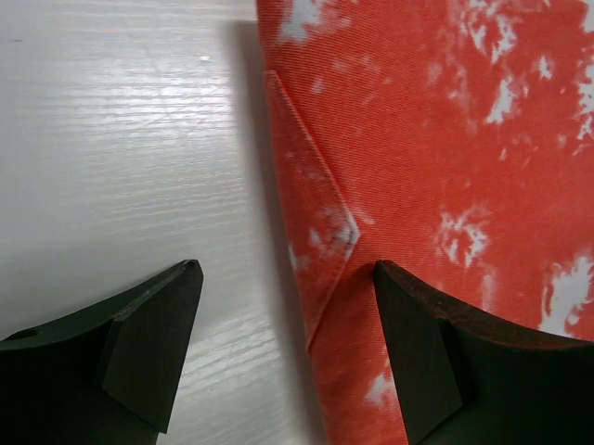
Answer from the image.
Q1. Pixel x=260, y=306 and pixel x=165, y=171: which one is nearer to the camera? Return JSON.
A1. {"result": "pixel x=165, y=171"}

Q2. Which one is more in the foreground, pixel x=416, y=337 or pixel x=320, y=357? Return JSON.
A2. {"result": "pixel x=416, y=337"}

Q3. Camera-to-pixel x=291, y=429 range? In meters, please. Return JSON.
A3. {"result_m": 0.180}

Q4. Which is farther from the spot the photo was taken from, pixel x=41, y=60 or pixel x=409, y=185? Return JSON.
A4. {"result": "pixel x=409, y=185"}

